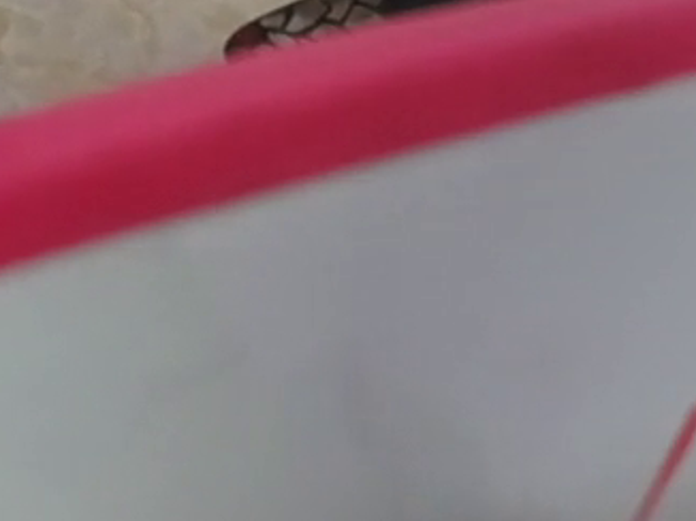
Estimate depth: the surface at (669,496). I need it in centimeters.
The surface at (669,496) sits about 9.1 cm away.
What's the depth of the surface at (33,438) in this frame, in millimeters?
Somewhere near 62 mm.
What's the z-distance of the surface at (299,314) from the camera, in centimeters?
That's 6.3 cm.
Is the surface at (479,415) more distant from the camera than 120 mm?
Nope.
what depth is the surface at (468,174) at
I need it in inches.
Roughly 2.4 in from the viewpoint.
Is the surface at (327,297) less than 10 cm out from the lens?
Yep.
